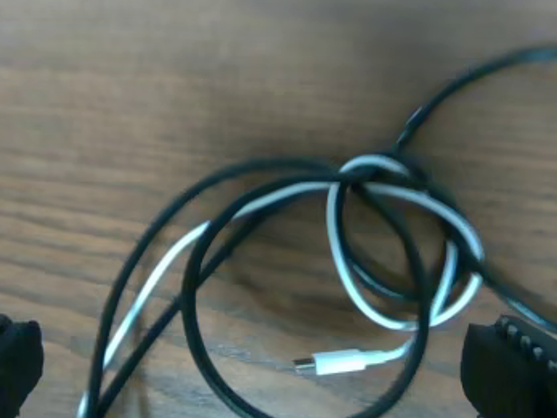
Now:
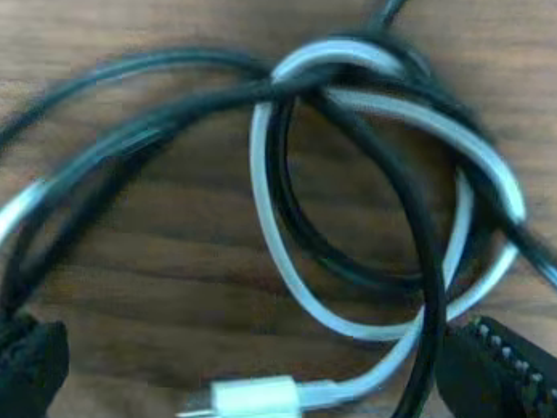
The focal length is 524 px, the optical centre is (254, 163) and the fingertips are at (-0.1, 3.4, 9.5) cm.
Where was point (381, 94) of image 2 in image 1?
[397, 186]
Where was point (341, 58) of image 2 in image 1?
[373, 166]
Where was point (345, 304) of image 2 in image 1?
[386, 311]
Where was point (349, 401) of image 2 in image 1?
[389, 361]
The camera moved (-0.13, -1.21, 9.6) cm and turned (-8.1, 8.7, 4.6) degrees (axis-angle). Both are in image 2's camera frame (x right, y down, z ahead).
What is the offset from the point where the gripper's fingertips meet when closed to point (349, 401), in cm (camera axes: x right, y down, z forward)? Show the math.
Match in image 1: (389, 361)
Lens distortion: small
With the camera's turn undone = (389, 361) rotated by (8.1, -8.7, -4.6) degrees = (314, 268)
Shift in y = 268 - 401 = -133 px
Pixels from centre = 268 - 163 = 105 px
Depth = (focal length * move down - pixels from centre * move ahead) / shift = (524 * (-1.21) - 105 * 9.6) / (-133) = (-634.04 - 1008) / (-133) = -1642.04 / (-133) = 12.3 cm
Right of the camera = (x - centre x) * depth / focal length = (349 - 254) * 12.3 / 524 = 2.2 cm
Down from the camera = (y - centre y) * depth / focal length = (401 - 163) * 12.3 / 524 = 5.6 cm
From the fingertips = (right, down, depth) - fingertips = (2.2, 5.6, 12.3) - (-0.1, 3.4, 9.5) = (2.3, 2.2, 2.8) cm
If I closed now, would that point be between the fingertips? no
